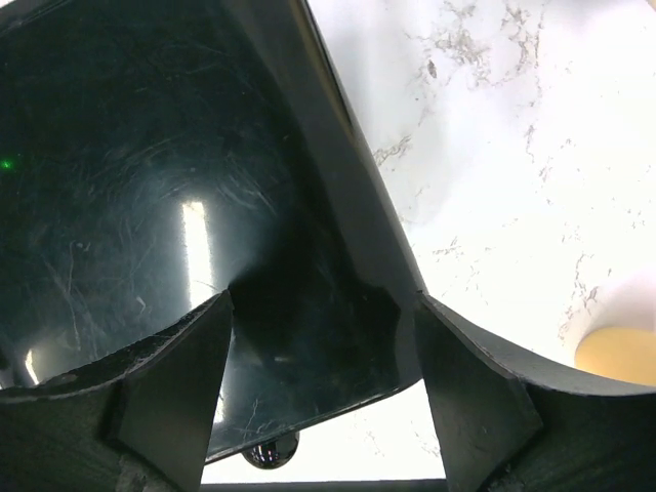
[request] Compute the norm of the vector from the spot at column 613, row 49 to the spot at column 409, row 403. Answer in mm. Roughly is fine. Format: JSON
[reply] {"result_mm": 329}
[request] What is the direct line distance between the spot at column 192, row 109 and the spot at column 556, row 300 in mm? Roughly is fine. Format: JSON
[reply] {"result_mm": 322}
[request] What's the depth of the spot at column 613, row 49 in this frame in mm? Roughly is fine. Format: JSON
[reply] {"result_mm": 303}
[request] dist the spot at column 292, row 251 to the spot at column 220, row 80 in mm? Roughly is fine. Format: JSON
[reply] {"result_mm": 68}
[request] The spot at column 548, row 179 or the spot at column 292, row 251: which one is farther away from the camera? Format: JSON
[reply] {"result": "spot at column 548, row 179"}
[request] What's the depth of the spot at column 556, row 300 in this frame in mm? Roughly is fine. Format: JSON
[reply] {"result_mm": 336}
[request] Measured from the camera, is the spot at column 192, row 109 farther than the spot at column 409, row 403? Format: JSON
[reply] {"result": false}
